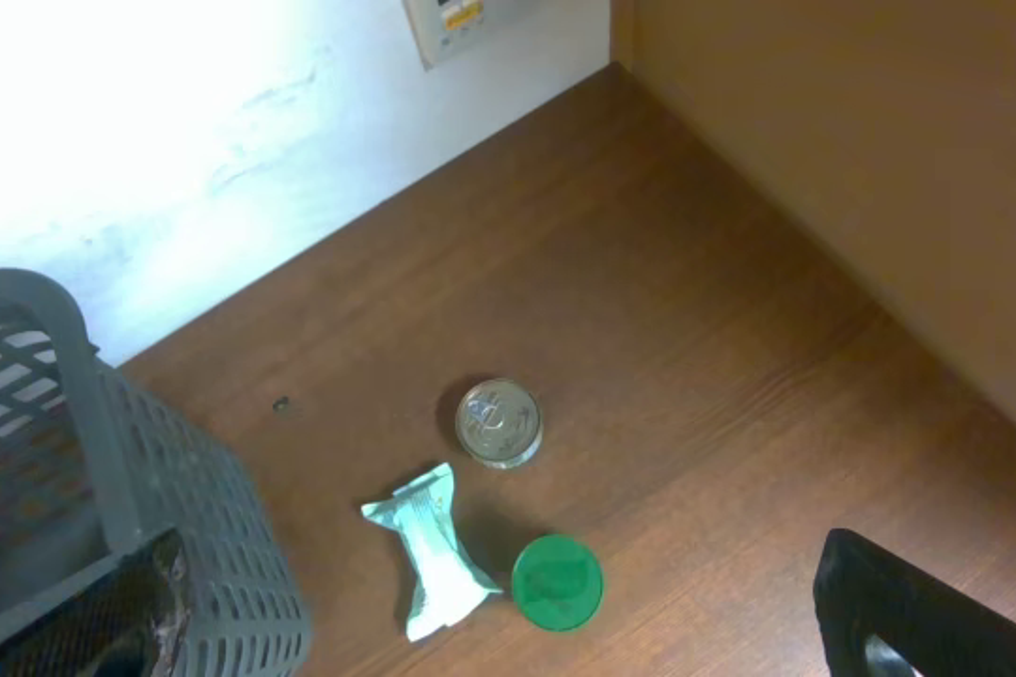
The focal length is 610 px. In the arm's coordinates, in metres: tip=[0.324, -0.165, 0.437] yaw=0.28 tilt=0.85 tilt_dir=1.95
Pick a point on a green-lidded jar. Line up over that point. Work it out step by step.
Green-lidded jar: at (557, 566)
Spot straight below the gripper: (567, 596)
Error right in the picture ≈ -0.007 m
Error up in the picture ≈ 0.020 m
Picture right, in the arm's axes = (cos(yaw), sin(yaw)) = (cos(0.28), sin(0.28)) = (0.961, 0.276)
Picture up, in the arm's axes = (-sin(yaw), cos(yaw)) = (-0.276, 0.961)
Move = error right × picture right + error up × picture up = -0.007 × (0.961, 0.276) + 0.020 × (-0.276, 0.961) = (-0.012, 0.017) m
New position = tip + move = (0.324, -0.165) + (-0.012, 0.017) = (0.312, -0.148) m
Length of the move = √((-0.012)² + 0.017²) = 0.021 m
Lined up before moving (within 0.02 m)? 0.021 ≥ 0.02, so no
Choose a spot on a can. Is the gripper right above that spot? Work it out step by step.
Can: at (499, 414)
Spot straight below the gripper: (567, 596)
Error right in the picture ≈ -0.057 m
Error up in the picture ≈ 0.150 m
Picture right, in the arm's axes = (cos(yaw), sin(yaw)) = (cos(0.28), sin(0.28)) = (0.961, 0.276)
Picture up, in the arm's axes = (-sin(yaw), cos(yaw)) = (-0.276, 0.961)
Move = error right × picture right + error up × picture up = -0.057 × (0.961, 0.276) + 0.150 × (-0.276, 0.961) = (-0.096, 0.128) m
New position = tip + move = (0.324, -0.165) + (-0.096, 0.128) = (0.228, -0.037) m
Length of the move = √((-0.096)² + 0.128²) = 0.160 m
Lined up (within 0.02 m)? 0.160 ≥ 0.02, so no
